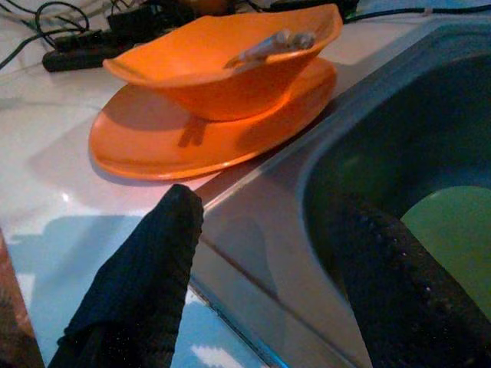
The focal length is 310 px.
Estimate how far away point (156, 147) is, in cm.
25.6
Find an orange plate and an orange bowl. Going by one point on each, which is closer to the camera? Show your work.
Orange plate: at (146, 137), depth ~ 27.3 cm
Orange bowl: at (181, 64), depth ~ 32.0 cm
Depths: 27.3 < 32.0
Closer to the camera: orange plate
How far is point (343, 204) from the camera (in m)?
0.093
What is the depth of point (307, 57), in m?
0.209
